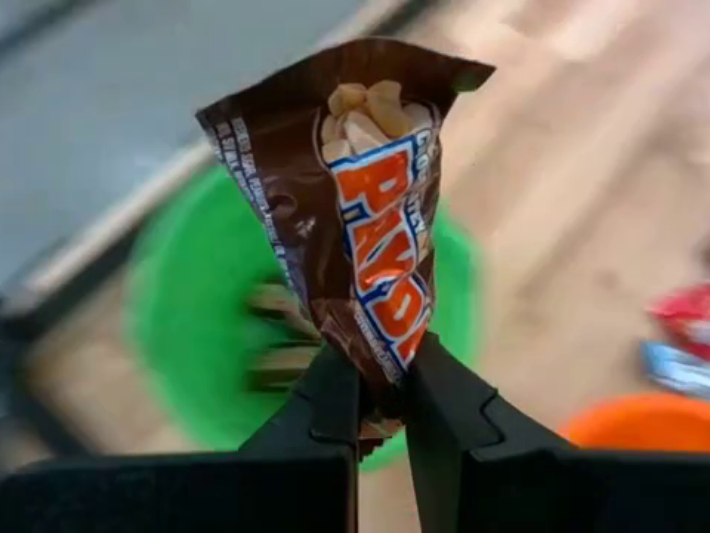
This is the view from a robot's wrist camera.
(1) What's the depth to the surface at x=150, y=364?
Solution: 210 millimetres.
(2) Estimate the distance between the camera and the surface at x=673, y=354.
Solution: 383 millimetres.
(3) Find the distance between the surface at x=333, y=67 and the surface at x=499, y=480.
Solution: 58 millimetres.
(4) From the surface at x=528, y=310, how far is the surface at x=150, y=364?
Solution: 291 millimetres.
